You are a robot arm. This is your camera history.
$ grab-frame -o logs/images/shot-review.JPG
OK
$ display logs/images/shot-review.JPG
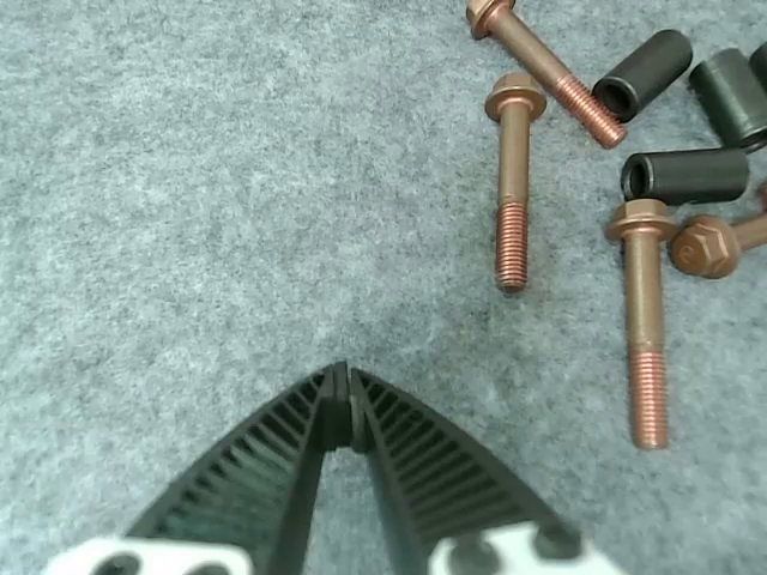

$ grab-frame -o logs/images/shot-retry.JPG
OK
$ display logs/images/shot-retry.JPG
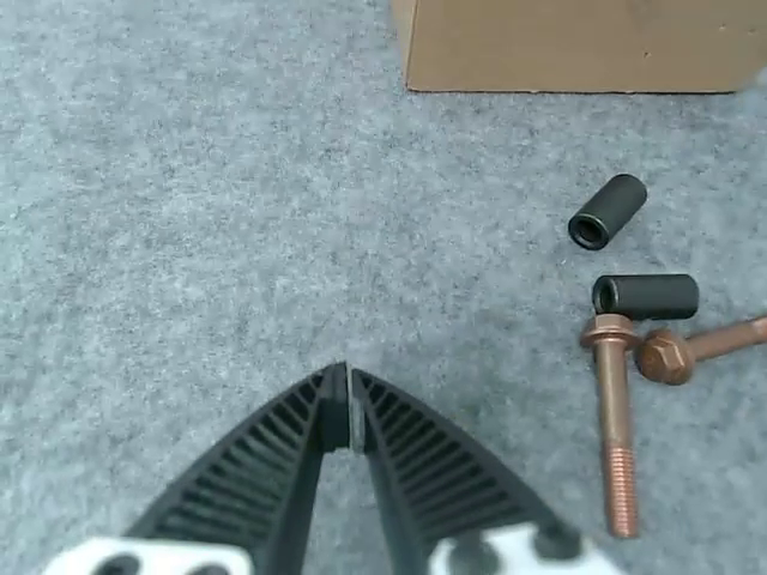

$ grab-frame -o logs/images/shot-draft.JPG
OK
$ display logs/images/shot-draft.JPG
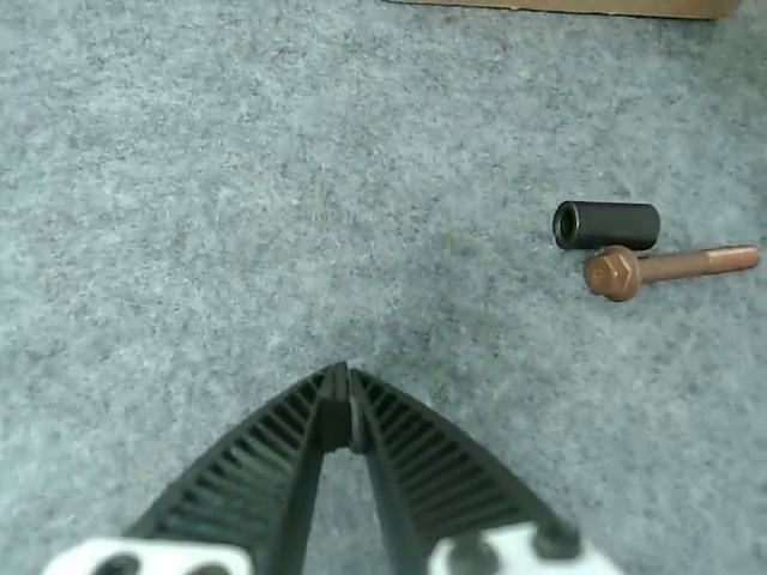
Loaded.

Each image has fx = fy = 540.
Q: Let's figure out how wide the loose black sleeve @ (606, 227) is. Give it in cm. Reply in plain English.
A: Side to side, the width of the loose black sleeve @ (606, 227) is about 1.6 centimeters.
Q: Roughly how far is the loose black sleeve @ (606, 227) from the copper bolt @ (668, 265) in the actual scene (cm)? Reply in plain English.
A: The loose black sleeve @ (606, 227) and the copper bolt @ (668, 265) sit about 2.8 centimeters from each other.
